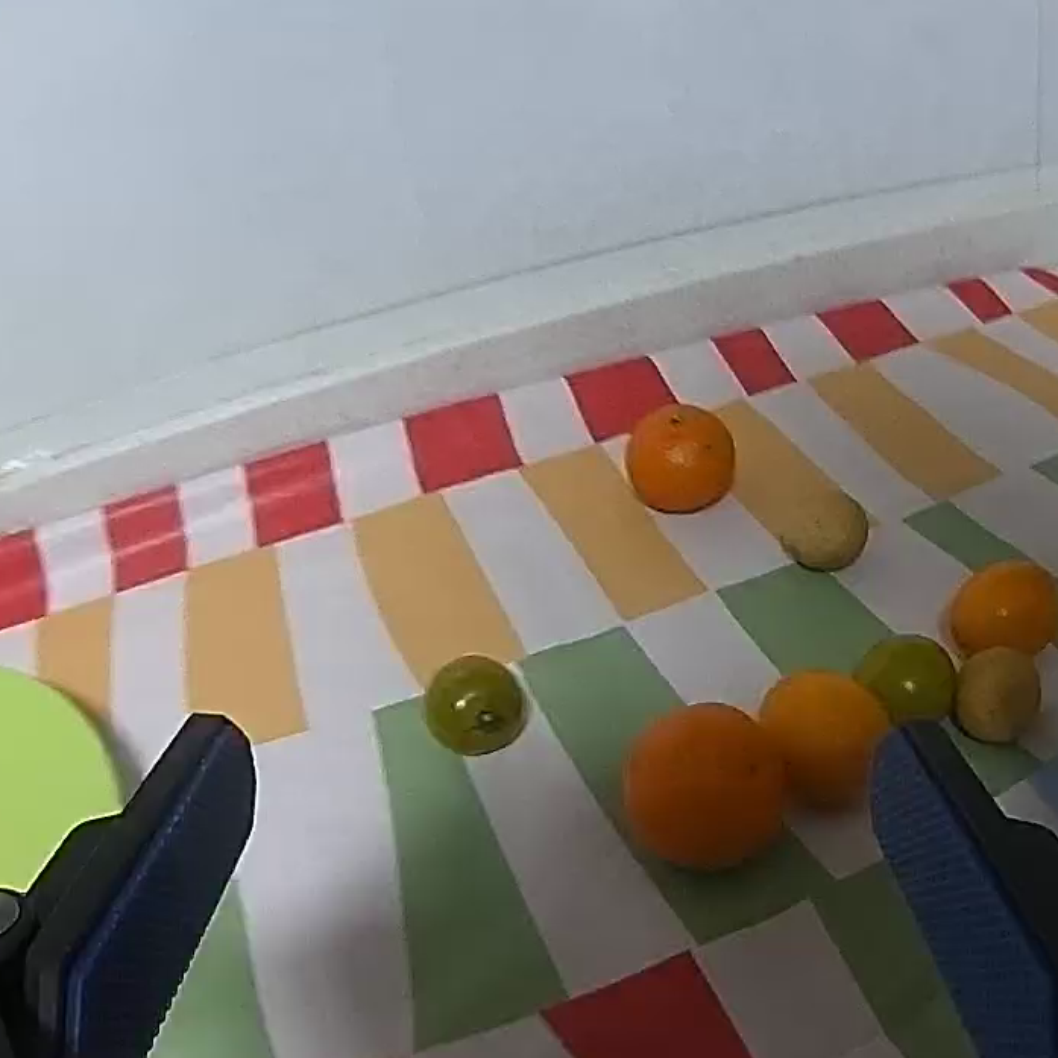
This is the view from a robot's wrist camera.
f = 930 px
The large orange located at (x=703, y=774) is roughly 3.8 centimeters across.
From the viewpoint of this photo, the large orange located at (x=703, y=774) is 20.4 centimeters away.
